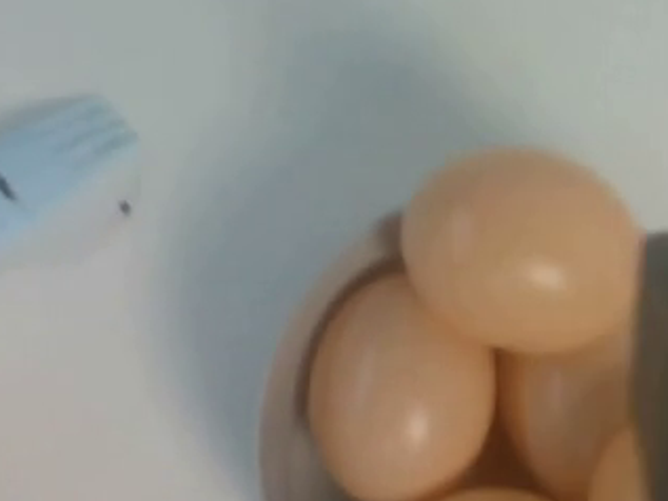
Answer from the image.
the egg at (401, 390) span across ... 0.043m
estimated depth of the egg at (401, 390) ... 0.269m
